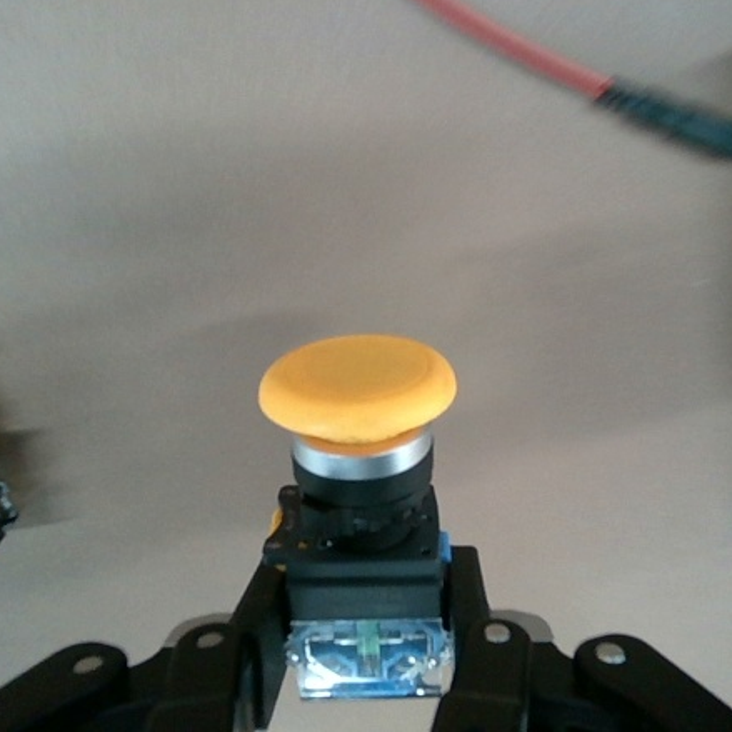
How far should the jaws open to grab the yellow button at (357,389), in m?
Roughly 0.04 metres.

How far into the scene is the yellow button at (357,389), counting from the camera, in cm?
Approximately 12 centimetres.

